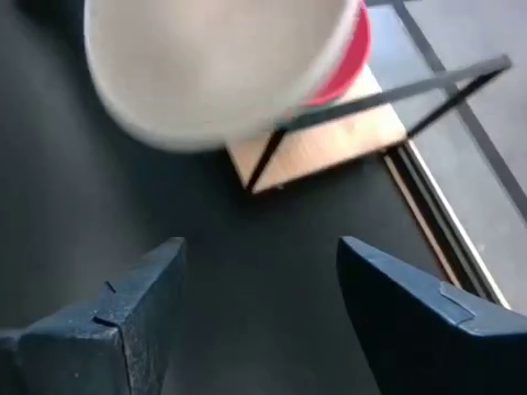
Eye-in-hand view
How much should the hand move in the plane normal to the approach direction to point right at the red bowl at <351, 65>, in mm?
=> The in-plane displacement from the gripper axis to the red bowl at <351, 65> amounts to 93 mm to the right and 54 mm up.
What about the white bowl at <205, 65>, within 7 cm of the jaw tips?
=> No.
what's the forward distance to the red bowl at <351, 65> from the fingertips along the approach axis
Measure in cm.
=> To be level with the red bowl at <351, 65>, the gripper must still advance 25.4 cm.
